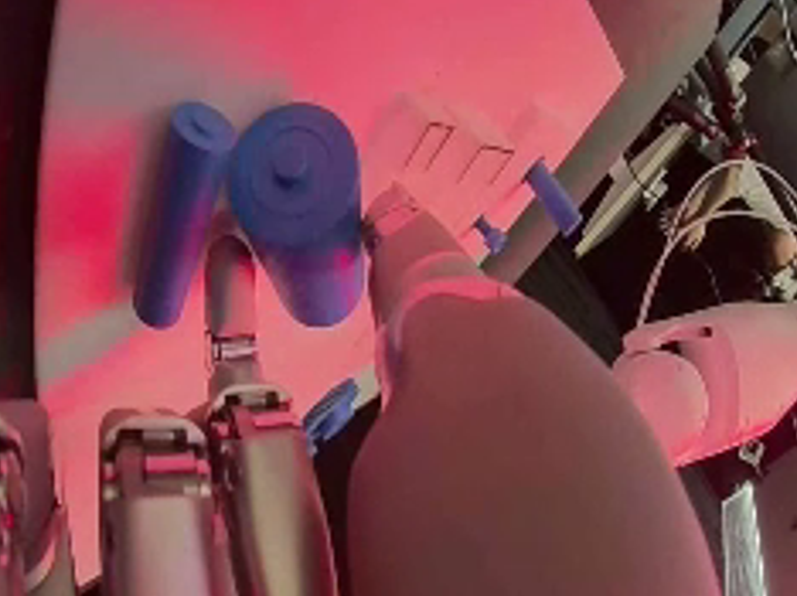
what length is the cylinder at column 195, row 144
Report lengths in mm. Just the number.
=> 49
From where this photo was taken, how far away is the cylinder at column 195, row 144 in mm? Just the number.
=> 85
